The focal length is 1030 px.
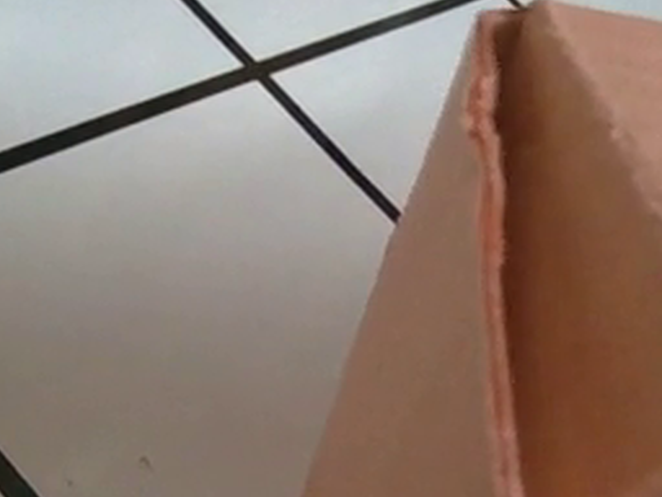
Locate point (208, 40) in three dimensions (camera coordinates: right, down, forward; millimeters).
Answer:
(-26, -42, 219)

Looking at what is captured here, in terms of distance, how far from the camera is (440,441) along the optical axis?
61mm

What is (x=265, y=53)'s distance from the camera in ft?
0.738

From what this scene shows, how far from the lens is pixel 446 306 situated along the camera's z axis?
65 mm

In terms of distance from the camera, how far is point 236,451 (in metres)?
0.157

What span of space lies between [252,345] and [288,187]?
40mm

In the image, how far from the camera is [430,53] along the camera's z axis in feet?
0.836

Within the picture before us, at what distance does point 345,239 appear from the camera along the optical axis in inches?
7.83

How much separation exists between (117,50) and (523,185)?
0.153 m

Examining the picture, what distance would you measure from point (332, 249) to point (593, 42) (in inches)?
5.11

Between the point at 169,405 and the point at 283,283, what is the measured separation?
0.037 metres

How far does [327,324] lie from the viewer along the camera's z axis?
18.3cm

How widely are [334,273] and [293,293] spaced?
12 millimetres

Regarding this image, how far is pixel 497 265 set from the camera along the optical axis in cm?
6.1

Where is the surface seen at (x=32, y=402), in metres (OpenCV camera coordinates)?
(-0.043, 0.022, 0.147)

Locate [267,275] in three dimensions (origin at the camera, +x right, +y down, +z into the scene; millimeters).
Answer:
(-11, 5, 184)

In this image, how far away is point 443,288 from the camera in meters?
0.067
